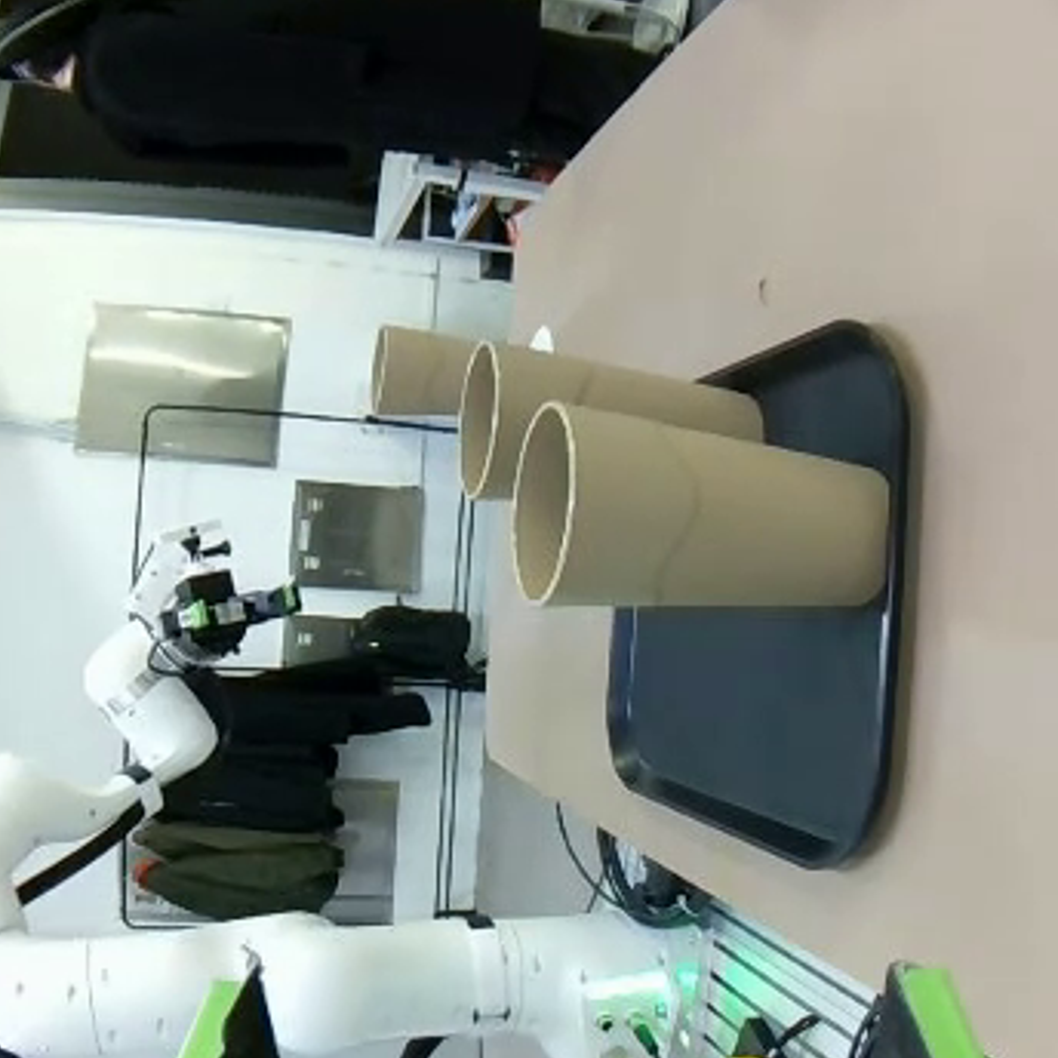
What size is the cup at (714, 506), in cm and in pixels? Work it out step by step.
Real size ≈ 16.8 cm
Endpoints: (514, 503), (887, 509)
Size in pixels = √((887 − 514)² + (509 − 503)²) = 373 px
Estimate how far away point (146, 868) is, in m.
3.836
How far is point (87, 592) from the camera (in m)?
4.011
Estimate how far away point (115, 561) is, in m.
4.031
